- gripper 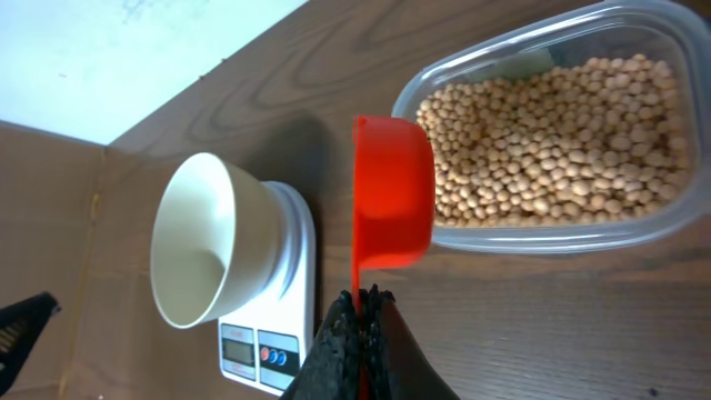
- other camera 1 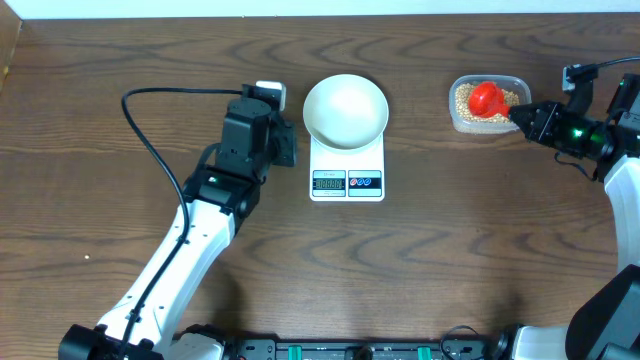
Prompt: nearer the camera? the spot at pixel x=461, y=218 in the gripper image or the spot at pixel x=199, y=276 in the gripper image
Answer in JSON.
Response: {"estimate": "spot at pixel x=461, y=218 in the gripper image"}

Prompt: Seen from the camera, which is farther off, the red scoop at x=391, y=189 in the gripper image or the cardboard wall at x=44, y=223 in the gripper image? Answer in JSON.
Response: {"estimate": "cardboard wall"}

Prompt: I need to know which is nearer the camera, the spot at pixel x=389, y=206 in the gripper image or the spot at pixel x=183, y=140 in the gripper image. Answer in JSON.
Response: {"estimate": "spot at pixel x=389, y=206 in the gripper image"}

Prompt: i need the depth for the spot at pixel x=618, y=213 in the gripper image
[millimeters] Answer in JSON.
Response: {"estimate_mm": 170}

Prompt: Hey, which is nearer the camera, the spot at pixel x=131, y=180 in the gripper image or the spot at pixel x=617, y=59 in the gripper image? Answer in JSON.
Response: {"estimate": "spot at pixel x=617, y=59 in the gripper image"}

